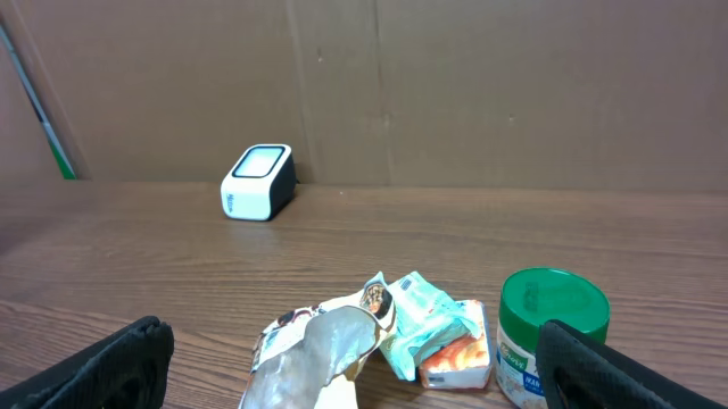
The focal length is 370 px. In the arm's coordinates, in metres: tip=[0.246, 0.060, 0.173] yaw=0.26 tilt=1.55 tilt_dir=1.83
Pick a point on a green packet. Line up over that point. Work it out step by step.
Green packet: pixel (433, 323)
Where the gripper would land: below the image
Error right in the image ≈ 0.040 m
Error up in the image ≈ 0.138 m
Image right, in the arm's axes = (cos(yaw), sin(yaw)) = (cos(0.26), sin(0.26)) = (0.966, 0.257)
Image up, in the arm's axes = (-sin(yaw), cos(yaw)) = (-0.257, 0.966)
Move = error right × image right + error up × image up = 0.040 × (0.966, 0.257) + 0.138 × (-0.257, 0.966) = (0.003, 0.144) m
Target = tip + move = (0.246, 0.060) + (0.003, 0.144) = (0.249, 0.204) m
Length of the move = √(0.003² + 0.144²) = 0.144 m
Lined up before the move (within 0.02 m)? 0.144 ≥ 0.02, so no
